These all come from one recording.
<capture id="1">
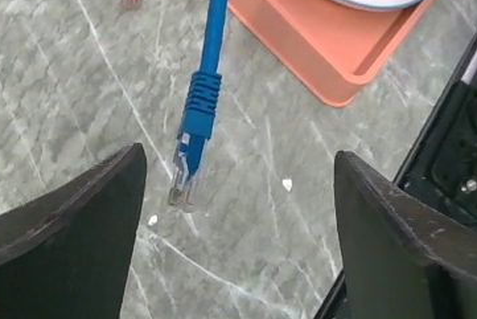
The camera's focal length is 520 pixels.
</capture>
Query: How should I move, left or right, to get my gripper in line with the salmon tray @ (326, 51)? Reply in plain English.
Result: Should be right.
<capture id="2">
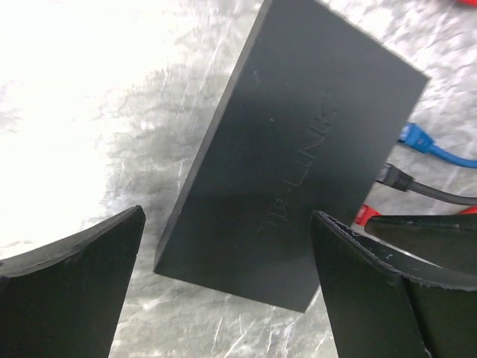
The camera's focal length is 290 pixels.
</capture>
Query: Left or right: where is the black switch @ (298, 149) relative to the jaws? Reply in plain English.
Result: I'd say right.
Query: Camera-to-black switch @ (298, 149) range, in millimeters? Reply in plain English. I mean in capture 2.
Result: About 155 mm.
